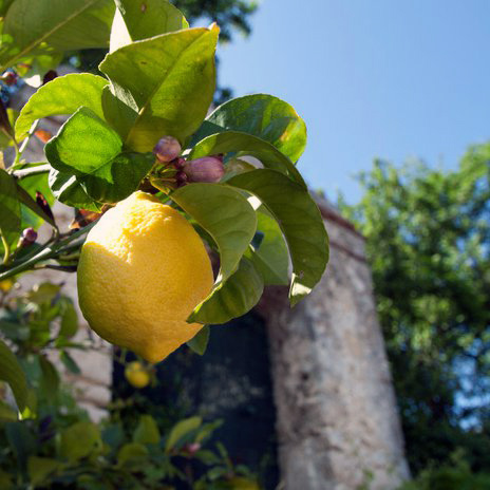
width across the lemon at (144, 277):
0.062 m
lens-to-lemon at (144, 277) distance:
0.444 m
